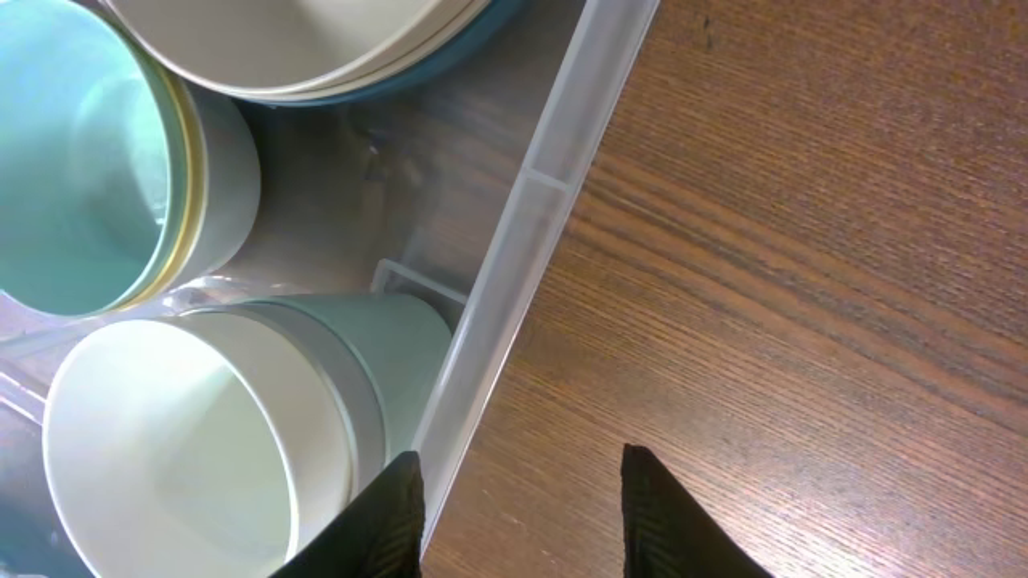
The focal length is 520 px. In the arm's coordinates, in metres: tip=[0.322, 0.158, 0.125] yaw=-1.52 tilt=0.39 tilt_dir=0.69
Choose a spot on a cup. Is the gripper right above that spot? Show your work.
Cup: pixel (179, 442)
Going straight down, the gripper lands at: (586, 333)
Offset right in the image ≈ -0.100 m
Offset up in the image ≈ -0.014 m
Image right, in the arm's axes = (cos(yaw), sin(yaw)) = (cos(-1.52), sin(-1.52)) = (0.051, -0.999)
Image up, in the arm's axes = (-sin(yaw), cos(yaw)) = (0.999, 0.051)
Move = offset right × image right + offset up × image up = -0.100 × (0.051, -0.999) + (-0.014) × (0.999, 0.051) = (-0.019, 0.099) m
New position = tip + move = (0.322, 0.158) + (-0.019, 0.099) = (0.303, 0.257) m
Length of the move = √((-0.019)² + 0.099²) = 0.101 m
Lined up (within 0.02 m)? 0.101 ≥ 0.02, so no
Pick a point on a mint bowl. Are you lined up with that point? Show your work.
Mint bowl: pixel (73, 153)
Going straight down, the gripper lands at: (586, 333)
Offset right in the image ≈ -0.238 m
Offset up in the image ≈ 0.078 m
Image right, in the arm's axes = (cos(yaw), sin(yaw)) = (cos(-1.52), sin(-1.52)) = (0.051, -0.999)
Image up, in the arm's axes = (-sin(yaw), cos(yaw)) = (0.999, 0.051)
Move = offset right × image right + offset up × image up = -0.238 × (0.051, -0.999) + 0.078 × (0.999, 0.051) = (0.066, 0.242) m
New position = tip + move = (0.322, 0.158) + (0.066, 0.242) = (0.388, 0.400) m
Length of the move = √(0.066² + 0.242²) = 0.251 m
Lined up (within 0.02 m)? 0.251 ≥ 0.02, so no
